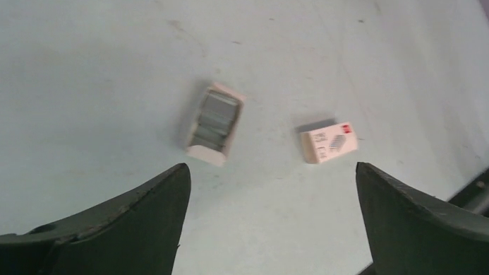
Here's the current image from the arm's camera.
What's the forward offset of the small open white tray @ (205, 152) from the fingertips along the tool axis in inches?
about 2.0 inches
Determine if the small open white tray @ (205, 152) is positioned left of the end effector. True or false?
true
I'm aiming for the small closed white labelled box @ (330, 141): left or right from here?
right
